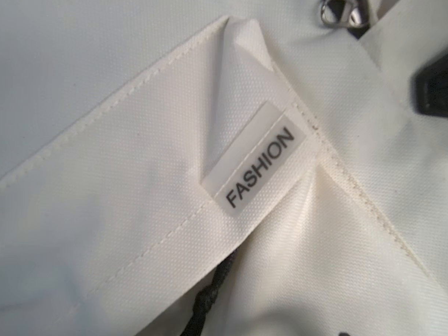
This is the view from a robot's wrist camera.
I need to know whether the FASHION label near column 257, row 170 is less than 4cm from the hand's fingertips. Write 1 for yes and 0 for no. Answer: 0
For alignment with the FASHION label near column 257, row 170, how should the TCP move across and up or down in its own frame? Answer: 0.7cm right and 5.4cm up
